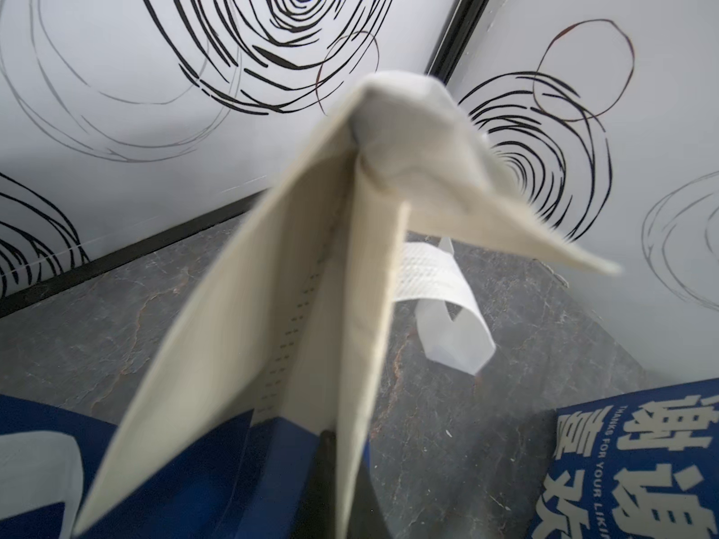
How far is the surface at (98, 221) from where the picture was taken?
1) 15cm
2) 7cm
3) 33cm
3) 33cm
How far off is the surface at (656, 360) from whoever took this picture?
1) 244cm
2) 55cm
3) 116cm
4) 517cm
2) 55cm
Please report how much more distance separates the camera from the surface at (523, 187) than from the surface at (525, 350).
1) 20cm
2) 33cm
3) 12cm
3) 12cm
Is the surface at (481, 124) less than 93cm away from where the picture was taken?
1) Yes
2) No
1) Yes
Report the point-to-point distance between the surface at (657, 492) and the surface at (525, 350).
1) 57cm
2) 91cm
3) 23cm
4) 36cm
3) 23cm
